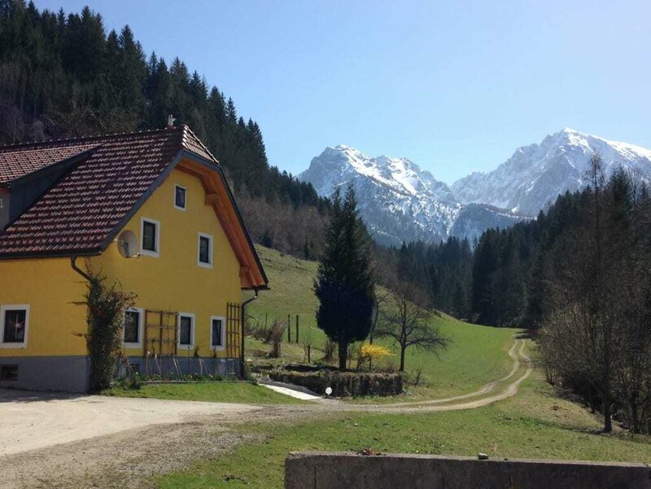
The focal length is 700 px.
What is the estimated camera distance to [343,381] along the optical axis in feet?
103

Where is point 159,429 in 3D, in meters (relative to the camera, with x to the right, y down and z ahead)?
(-3.11, 3.44, 13.02)

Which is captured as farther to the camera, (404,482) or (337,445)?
(337,445)

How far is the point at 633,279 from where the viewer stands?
31.9m

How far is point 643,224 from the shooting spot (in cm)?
4894

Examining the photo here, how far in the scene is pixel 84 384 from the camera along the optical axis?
816 inches

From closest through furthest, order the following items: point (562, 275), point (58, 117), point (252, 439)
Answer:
point (252, 439) < point (562, 275) < point (58, 117)

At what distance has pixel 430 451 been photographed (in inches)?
521

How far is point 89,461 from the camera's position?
971 centimetres

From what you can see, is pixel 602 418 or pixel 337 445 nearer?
pixel 337 445

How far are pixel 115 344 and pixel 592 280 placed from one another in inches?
759

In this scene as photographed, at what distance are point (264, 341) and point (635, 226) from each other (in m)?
28.0

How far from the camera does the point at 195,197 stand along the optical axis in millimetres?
27406

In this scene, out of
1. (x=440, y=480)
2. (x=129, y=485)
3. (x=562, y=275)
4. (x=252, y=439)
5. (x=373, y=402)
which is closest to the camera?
(x=440, y=480)

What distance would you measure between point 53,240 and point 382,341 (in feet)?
138

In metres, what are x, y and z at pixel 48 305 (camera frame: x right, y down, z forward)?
(-8.61, 1.88, 21.69)

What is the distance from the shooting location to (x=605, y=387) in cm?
2588

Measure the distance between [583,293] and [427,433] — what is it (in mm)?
15865

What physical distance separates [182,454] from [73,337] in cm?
1216

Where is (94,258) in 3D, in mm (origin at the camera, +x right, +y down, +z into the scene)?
(-7155, 442, 21641)

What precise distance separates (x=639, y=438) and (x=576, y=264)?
10008mm

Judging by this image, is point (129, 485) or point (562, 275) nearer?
point (129, 485)

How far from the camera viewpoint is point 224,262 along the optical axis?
29172 mm
